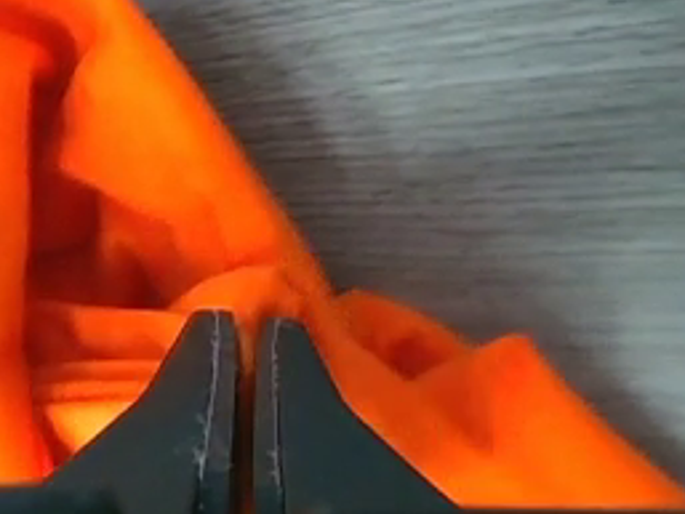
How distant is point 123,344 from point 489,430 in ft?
0.206

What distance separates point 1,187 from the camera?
7.04 inches

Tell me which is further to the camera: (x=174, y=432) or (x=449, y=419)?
(x=449, y=419)

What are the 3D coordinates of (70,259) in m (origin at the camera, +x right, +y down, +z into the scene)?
(-0.053, 0.000, 0.199)

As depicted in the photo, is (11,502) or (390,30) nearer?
(11,502)

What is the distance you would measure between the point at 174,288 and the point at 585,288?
72 mm

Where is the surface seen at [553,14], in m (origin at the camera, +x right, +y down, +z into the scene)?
(0.033, -0.038, 0.164)

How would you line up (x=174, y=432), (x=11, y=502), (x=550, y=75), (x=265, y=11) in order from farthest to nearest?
(x=265, y=11) > (x=550, y=75) > (x=174, y=432) > (x=11, y=502)

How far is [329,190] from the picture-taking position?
195 millimetres

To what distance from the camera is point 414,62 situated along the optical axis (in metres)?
0.179

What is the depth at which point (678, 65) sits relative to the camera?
0.157 meters

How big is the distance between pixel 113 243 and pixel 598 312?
0.088 metres

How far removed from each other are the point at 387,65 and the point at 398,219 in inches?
1.09

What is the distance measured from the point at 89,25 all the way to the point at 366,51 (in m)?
0.050

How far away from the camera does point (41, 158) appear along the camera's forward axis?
0.627ft

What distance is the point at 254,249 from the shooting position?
0.176 m

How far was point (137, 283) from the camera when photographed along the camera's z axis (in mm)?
196

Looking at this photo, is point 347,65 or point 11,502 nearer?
point 11,502

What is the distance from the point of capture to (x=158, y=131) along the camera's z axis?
7.01 inches

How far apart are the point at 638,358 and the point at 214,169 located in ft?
0.250

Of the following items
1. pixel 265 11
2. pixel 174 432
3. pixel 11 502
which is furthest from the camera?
pixel 265 11

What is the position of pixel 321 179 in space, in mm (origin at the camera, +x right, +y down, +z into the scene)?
(-4, -15, 195)

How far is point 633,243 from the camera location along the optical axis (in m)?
0.169
